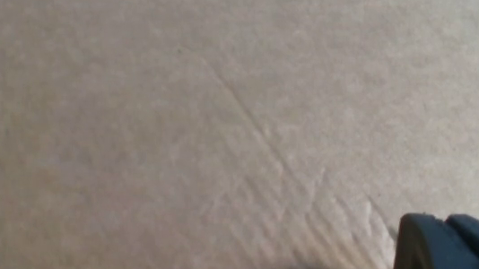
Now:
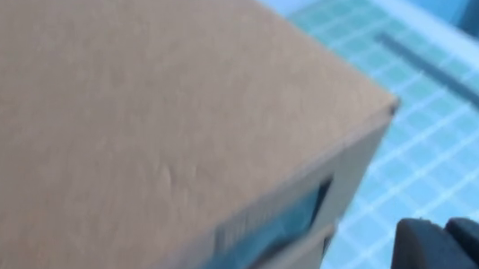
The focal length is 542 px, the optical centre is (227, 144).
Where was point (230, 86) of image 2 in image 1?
[473, 82]
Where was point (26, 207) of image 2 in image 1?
[105, 257]
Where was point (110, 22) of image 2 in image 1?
out of view
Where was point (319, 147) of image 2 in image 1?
out of view
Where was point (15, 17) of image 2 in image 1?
out of view
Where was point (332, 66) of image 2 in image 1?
out of view
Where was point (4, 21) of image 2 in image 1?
out of view
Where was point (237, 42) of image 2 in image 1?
[464, 11]
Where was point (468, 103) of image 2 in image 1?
out of view
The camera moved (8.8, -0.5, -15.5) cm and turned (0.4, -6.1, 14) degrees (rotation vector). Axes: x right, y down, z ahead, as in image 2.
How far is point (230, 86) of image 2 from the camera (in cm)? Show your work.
Same point in image 1: (473, 82)
Lens distortion: small
Without the rotation = (473, 82) rotated by (-0.4, 6.1, -14) degrees = (522, 15)
Parallax in x = 522 − 230 = 292 px
Pixels from centre = 522 − 227 = 295 px
Depth = (focal length × move right − pixels from centre × move ahead) ÷ parallax = (542 × 8.8 − 295 × (-15.5)) ÷ 292 = (4769.6 − (-4572.5)) ÷ 292 = 9342.1 ÷ 292 = 32.0 cm
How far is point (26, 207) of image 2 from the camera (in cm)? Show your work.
Same point in image 1: (105, 257)
Lens distortion: small
Without the rotation = (105, 257) rotated by (-0.4, 6.1, -14) degrees = (194, 278)
Parallax in x = 194 − 26 = 168 px
Pixels from centre = 194 − 227 = -33 px
Depth = (focal length × move right − pixels from centre × move ahead) ÷ parallax = (542 × 8.8 − (-33) × (-15.5)) ÷ 168 = (4769.6 − 511.5) ÷ 168 = 4258.1 ÷ 168 = 25.3 cm
